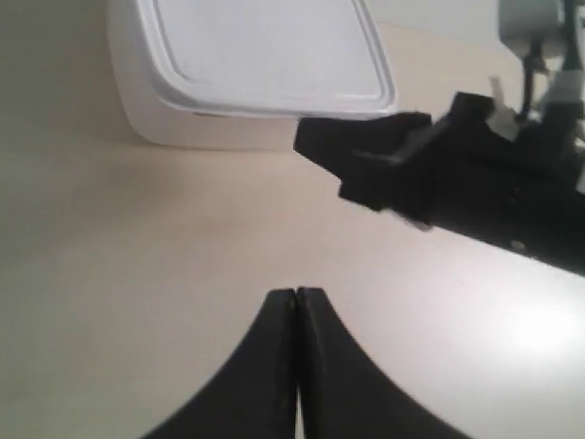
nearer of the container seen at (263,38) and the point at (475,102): point at (475,102)
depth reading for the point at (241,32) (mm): 293
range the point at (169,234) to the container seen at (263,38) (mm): 135
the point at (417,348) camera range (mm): 370
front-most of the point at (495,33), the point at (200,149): point at (200,149)
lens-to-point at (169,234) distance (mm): 292
